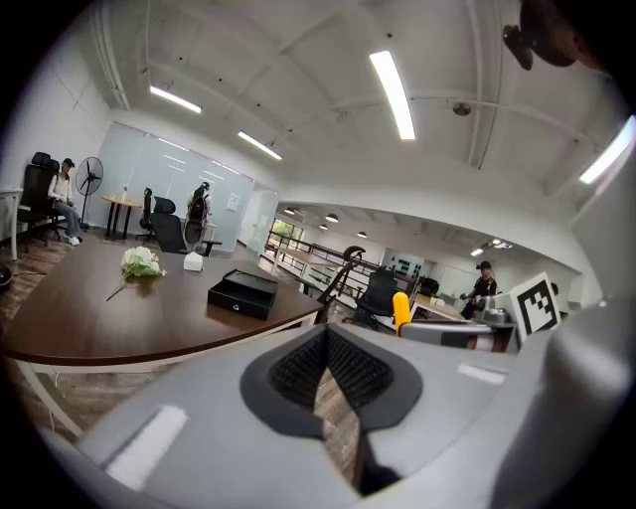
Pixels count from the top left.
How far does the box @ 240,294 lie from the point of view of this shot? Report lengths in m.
The box @ 240,294 sits about 0.60 m away.
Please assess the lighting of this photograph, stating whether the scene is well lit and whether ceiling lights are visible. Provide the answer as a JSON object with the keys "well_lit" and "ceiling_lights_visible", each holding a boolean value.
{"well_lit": true, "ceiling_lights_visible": true}
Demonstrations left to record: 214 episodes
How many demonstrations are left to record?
There are 214 episodes left to record.
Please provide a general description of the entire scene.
The photograph shows a wide, fisheye view of an indoor office or workshop space with white walls and a high ceiling. A dark brown table bearing several items stands in the foreground beside the gripper. Office chairs, a standing fan and a few people are visible further back.
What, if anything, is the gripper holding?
The gripper does not appear to be holding anything.
